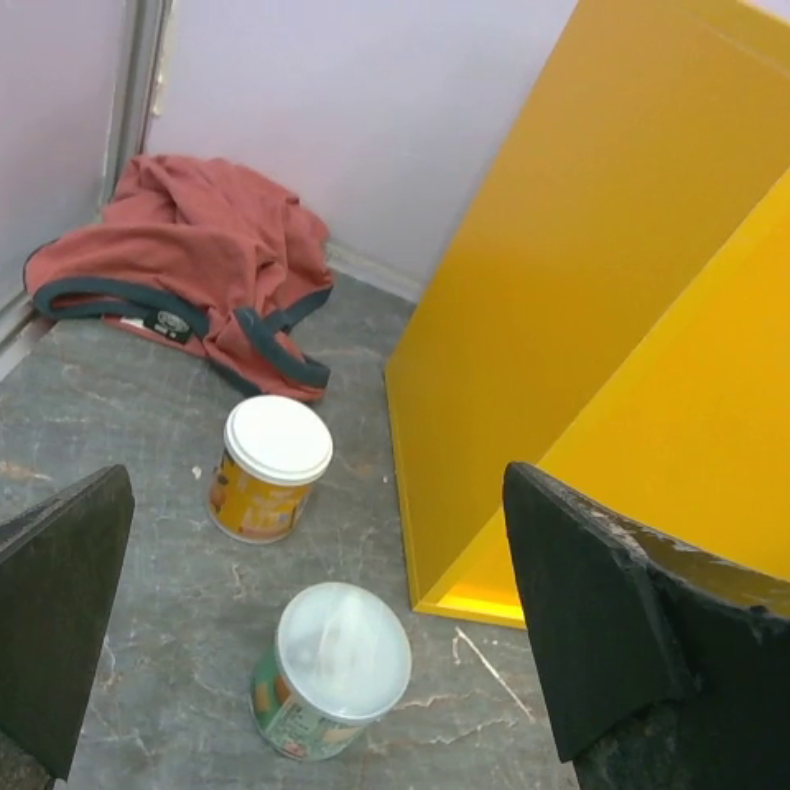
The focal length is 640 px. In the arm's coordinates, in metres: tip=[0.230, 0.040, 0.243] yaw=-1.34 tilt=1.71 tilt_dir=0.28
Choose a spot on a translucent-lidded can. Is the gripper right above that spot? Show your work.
Translucent-lidded can: at (331, 675)
Where the gripper would land: below the image
Gap right in the image ~ 0.063 m
Gap up in the image ~ 0.036 m
Image right, in the arm's axes = (cos(yaw), sin(yaw)) = (cos(-1.34), sin(-1.34)) = (0.229, -0.973)
Image up, in the arm's axes = (-sin(yaw), cos(yaw)) = (0.973, 0.229)
Move = gap right * image right + gap up * image up = 0.063 * (0.229, -0.973) + 0.036 * (0.973, 0.229) = (0.049, -0.053) m
Target = tip + move = (0.230, 0.040) + (0.049, -0.053) = (0.279, -0.013) m
Distance to move = sqrt(0.049**2 + (-0.053)**2) = 0.072 m
Lined up (within 0.02 m)? 0.072 >= 0.02, so no
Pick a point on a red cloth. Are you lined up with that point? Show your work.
Red cloth: at (203, 242)
Where the gripper would land: below the image
Gap right in the image ~ -0.044 m
Gap up in the image ~ 0.368 m
Image right, in the arm's axes = (cos(yaw), sin(yaw)) = (cos(-1.34), sin(-1.34)) = (0.229, -0.973)
Image up, in the arm's axes = (-sin(yaw), cos(yaw)) = (0.973, 0.229)
Move = gap right * image right + gap up * image up = -0.044 * (0.229, -0.973) + 0.368 * (0.973, 0.229) = (0.348, 0.127) m
Target = tip + move = (0.230, 0.040) + (0.348, 0.127) = (0.578, 0.167) m
Distance to move = sqrt(0.348**2 + 0.127**2) = 0.370 m
Lined up (within 0.02 m)? 0.370 >= 0.02, so no
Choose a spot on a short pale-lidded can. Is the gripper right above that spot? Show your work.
Short pale-lidded can: at (275, 440)
Where the gripper would land: below the image
Gap right in the image ~ 0.027 m
Gap up in the image ~ 0.169 m
Image right, in the arm's axes = (cos(yaw), sin(yaw)) = (cos(-1.34), sin(-1.34)) = (0.229, -0.973)
Image up, in the arm's axes = (-sin(yaw), cos(yaw)) = (0.973, 0.229)
Move = gap right * image right + gap up * image up = 0.027 * (0.229, -0.973) + 0.169 * (0.973, 0.229) = (0.171, 0.012) m
Target = tip + move = (0.230, 0.040) + (0.171, 0.012) = (0.401, 0.052) m
Distance to move = sqrt(0.171**2 + 0.012**2) = 0.171 m
Lined up (within 0.02 m)? 0.171 >= 0.02, so no
